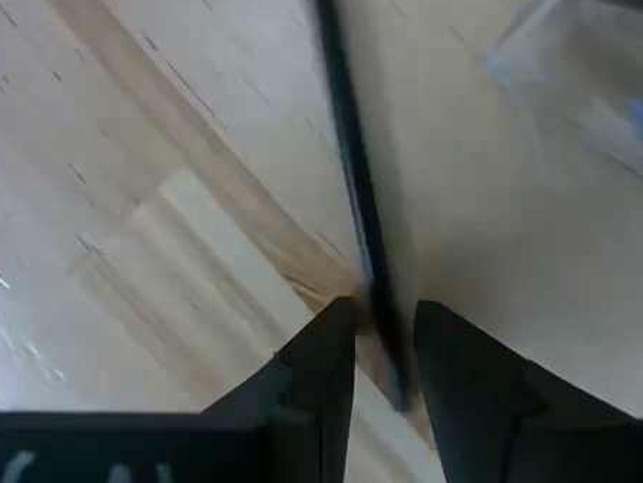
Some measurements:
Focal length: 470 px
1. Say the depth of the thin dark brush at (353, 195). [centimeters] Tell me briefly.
The camera is separated from the thin dark brush at (353, 195) by 10.2 centimetres.
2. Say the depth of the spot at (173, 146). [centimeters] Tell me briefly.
The camera is separated from the spot at (173, 146) by 10.6 centimetres.
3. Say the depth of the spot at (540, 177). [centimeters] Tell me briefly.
The camera is separated from the spot at (540, 177) by 9.7 centimetres.
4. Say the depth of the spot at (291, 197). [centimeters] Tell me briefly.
The camera is separated from the spot at (291, 197) by 10.4 centimetres.
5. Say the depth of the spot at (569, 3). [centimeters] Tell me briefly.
The camera is separated from the spot at (569, 3) by 8.9 centimetres.
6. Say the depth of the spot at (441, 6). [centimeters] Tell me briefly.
The camera is separated from the spot at (441, 6) by 9.5 centimetres.
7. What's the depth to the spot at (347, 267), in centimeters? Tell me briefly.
The spot at (347, 267) has a depth from the camera of 10.5 centimetres.
